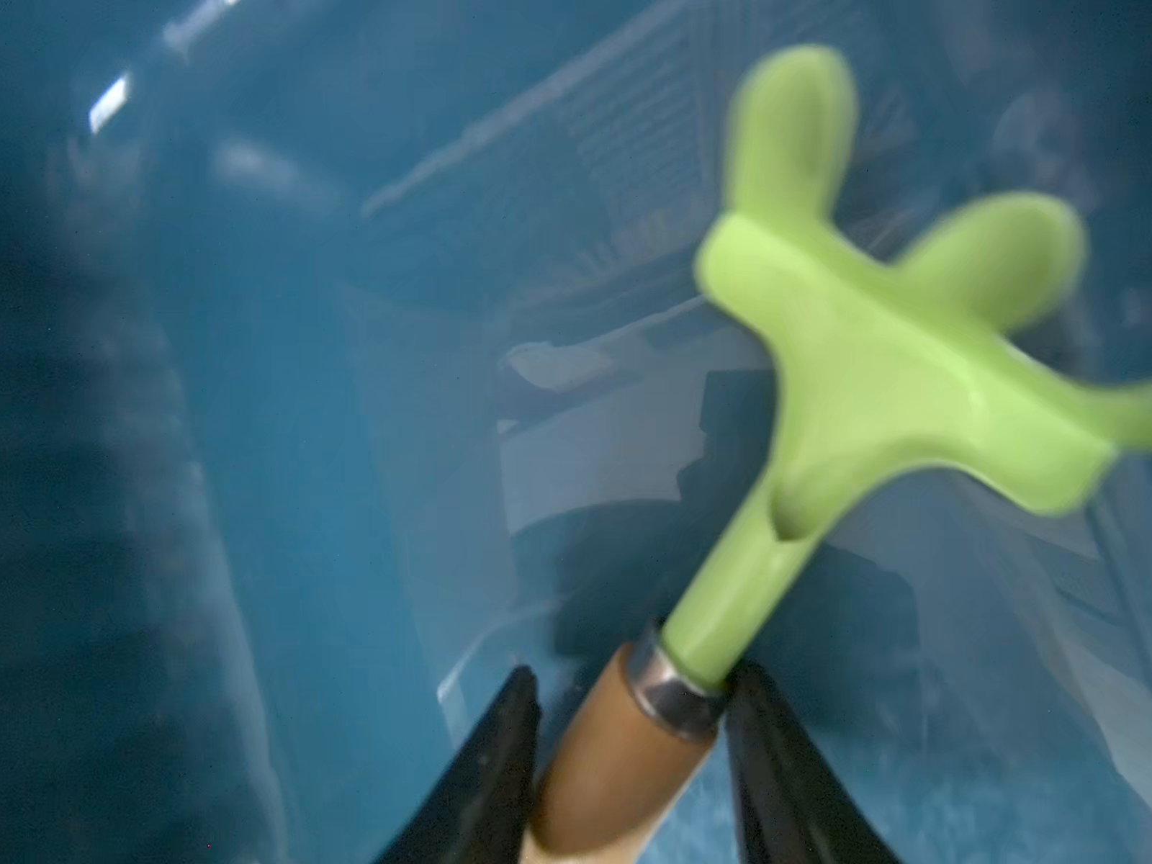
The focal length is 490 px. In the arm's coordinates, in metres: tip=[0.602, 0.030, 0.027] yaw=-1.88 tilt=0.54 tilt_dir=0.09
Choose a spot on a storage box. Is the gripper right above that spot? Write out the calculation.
Storage box: at (253, 449)
Where the gripper would land: (639, 705)
Offset right in the picture ≈ -0.090 m
Offset up in the picture ≈ 0.046 m
Picture right, in the arm's axes = (cos(yaw), sin(yaw)) = (cos(-1.88), sin(-1.88)) = (-0.304, -0.953)
Picture up, in the arm's axes = (-sin(yaw), cos(yaw)) = (0.953, -0.304)
Move = offset right × picture right + offset up × picture up = -0.090 × (-0.304, -0.953) + 0.046 × (0.953, -0.304) = (0.071, 0.072) m
Goal = tip + move = (0.602, 0.030) + (0.071, 0.072) = (0.673, 0.102) m
Length of the move = √(0.071² + 0.072²) = 0.101 m
Lined up (within 0.02 m)? 0.101 ≥ 0.02, so no
